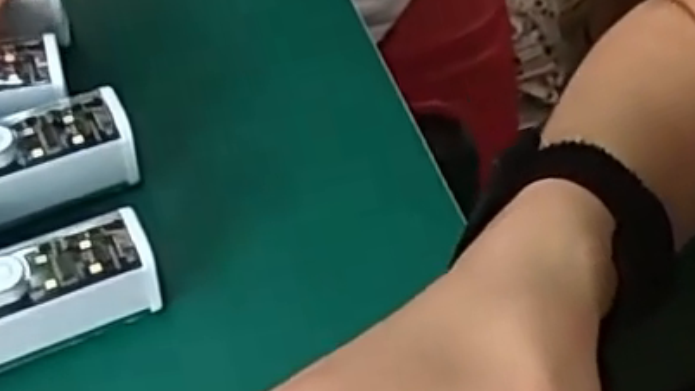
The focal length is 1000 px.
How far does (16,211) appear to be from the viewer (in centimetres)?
38.3

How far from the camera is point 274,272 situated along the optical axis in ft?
1.30

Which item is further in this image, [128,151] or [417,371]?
[128,151]

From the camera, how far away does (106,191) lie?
1.305 feet

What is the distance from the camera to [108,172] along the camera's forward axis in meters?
0.39

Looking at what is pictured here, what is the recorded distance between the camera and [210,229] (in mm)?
405

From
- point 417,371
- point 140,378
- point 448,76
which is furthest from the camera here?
point 448,76

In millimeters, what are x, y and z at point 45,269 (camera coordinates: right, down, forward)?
(-104, 25, 341)

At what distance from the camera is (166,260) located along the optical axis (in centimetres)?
38.9

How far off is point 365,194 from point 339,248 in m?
0.03

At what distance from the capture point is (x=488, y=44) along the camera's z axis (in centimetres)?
92.5

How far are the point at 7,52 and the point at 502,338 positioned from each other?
11.48 inches

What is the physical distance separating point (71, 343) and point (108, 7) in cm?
16.7

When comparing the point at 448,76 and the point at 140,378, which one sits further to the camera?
the point at 448,76

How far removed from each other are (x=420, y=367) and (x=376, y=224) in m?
0.23

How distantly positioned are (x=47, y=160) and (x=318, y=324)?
121mm

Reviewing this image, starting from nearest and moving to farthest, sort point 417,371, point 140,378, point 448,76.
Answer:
point 417,371 < point 140,378 < point 448,76

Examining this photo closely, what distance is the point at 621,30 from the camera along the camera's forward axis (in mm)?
344

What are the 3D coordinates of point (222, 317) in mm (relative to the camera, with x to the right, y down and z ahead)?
(-48, 46, 377)

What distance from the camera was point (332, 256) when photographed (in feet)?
1.32

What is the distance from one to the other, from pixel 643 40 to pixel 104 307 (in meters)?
0.20

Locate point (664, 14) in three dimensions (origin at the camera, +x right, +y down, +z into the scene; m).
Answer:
(0.105, -0.060, 0.334)
